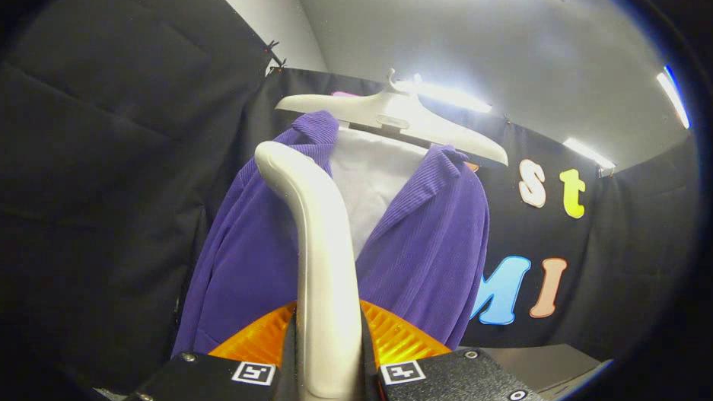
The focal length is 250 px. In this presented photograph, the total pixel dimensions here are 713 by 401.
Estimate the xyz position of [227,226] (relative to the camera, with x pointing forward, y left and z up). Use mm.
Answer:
(297, 169, -41)

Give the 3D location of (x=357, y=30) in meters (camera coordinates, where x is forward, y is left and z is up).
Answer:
(2.394, -0.084, 2.402)

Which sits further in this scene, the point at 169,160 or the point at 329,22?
the point at 329,22

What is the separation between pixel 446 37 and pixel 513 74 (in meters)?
0.94

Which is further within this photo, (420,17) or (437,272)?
(420,17)

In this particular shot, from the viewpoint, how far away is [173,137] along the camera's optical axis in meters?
0.66

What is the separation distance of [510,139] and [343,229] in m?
1.17

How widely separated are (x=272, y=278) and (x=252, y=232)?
0.07 m

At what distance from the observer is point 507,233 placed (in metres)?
0.82

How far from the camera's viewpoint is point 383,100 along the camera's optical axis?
38.3 centimetres

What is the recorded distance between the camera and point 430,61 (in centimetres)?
257.4

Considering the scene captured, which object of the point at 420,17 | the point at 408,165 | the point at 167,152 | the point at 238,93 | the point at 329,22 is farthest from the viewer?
the point at 329,22

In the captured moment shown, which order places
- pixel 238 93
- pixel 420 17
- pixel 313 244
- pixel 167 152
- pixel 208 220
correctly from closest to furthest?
pixel 313 244 → pixel 167 152 → pixel 208 220 → pixel 238 93 → pixel 420 17

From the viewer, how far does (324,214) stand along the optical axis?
14.2 cm

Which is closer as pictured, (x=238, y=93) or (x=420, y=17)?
(x=238, y=93)

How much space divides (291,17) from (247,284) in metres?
3.03

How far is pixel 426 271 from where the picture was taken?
27.3cm

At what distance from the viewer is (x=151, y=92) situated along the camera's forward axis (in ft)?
1.69

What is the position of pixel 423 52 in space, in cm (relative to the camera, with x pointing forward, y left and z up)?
(246.3, -87.8, 203.8)

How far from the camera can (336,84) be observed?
112.3 centimetres

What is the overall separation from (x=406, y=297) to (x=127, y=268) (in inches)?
31.85

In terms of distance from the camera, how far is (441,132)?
360 millimetres

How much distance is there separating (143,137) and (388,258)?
78.4 cm
